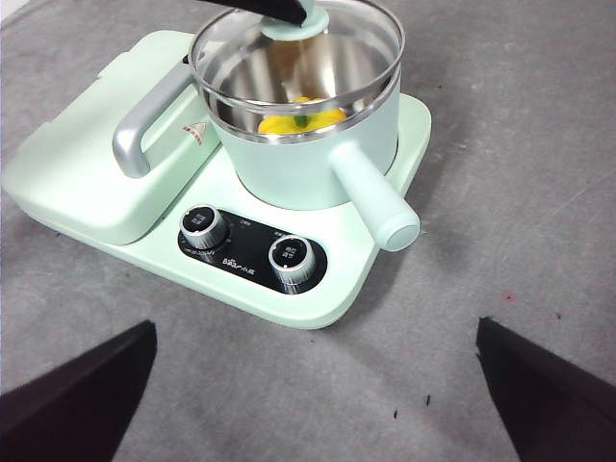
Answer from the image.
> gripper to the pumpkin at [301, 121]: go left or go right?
Left
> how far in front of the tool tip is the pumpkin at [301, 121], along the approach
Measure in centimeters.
About 20 cm
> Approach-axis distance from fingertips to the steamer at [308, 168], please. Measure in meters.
About 0.21 m
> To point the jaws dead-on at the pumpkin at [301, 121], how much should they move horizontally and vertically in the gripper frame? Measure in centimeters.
1 cm left, 3 cm up
